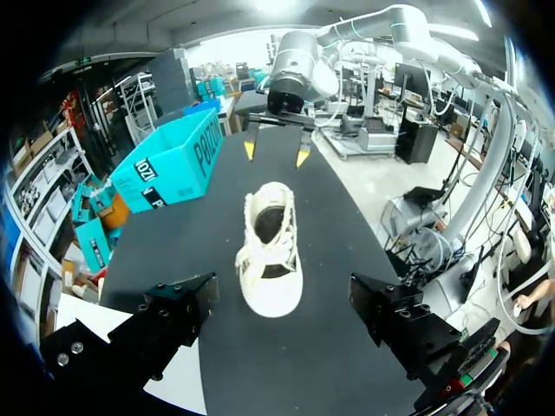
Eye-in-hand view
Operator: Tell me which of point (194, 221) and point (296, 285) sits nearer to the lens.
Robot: Point (296, 285).
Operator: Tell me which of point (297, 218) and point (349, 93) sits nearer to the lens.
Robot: Point (297, 218).
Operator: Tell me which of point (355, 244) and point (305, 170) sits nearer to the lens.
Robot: Point (355, 244).
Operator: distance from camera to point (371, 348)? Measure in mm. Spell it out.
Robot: One hundred ninety-four millimetres.
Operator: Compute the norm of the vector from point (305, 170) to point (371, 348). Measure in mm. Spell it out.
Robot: Four hundred fifty-five millimetres.
